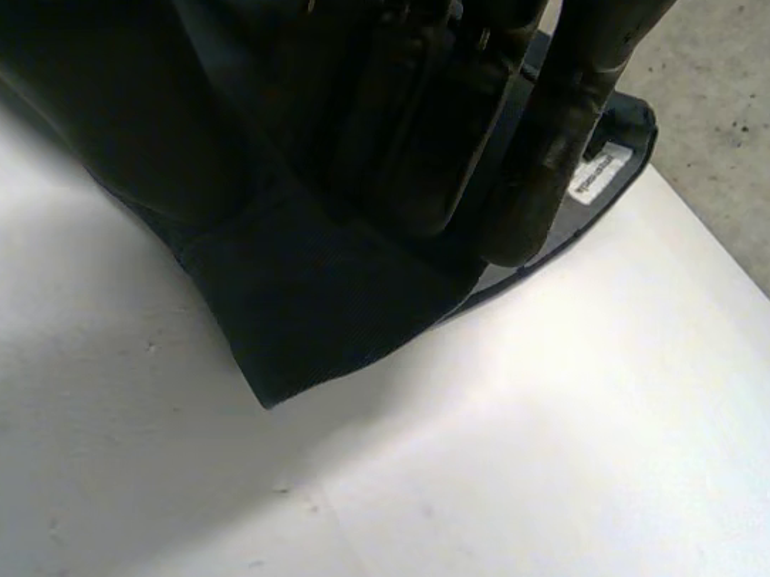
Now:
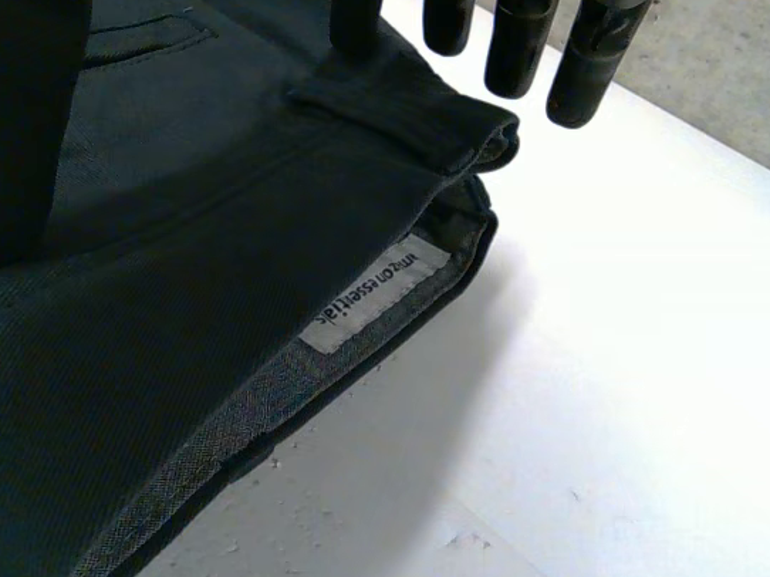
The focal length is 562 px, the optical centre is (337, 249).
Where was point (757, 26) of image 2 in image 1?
out of view
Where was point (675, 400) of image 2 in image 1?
[580, 478]
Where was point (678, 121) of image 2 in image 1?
[723, 252]
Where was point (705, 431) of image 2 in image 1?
[596, 518]
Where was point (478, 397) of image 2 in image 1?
[379, 385]
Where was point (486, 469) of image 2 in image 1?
[352, 448]
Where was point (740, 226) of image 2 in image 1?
[738, 367]
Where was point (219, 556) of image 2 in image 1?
[53, 397]
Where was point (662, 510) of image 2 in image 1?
[512, 565]
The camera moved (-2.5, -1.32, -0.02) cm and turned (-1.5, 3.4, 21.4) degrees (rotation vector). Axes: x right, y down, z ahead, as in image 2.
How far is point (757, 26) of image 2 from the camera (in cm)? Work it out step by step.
In image 1: out of view, so can't triangulate
Depth by eye ≈ 48.7 cm
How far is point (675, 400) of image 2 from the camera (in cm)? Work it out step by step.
In image 1: (580, 478)
Lens distortion: small
With the camera's turn undone = (580, 478) rotated by (1.5, -3.4, -21.4) degrees = (601, 361)
Shift in x = 601 - 675 = -74 px
Pixels from centre = 601 - 337 = 264 px
Depth = (focal length × move right - pixels from centre × move ahead) / shift = (562 × (-2.5) - 264 × (-0.02)) / (-74) = (-1405 - (-5.28)) / (-74) = -1399.72 / (-74) = 18.9 cm
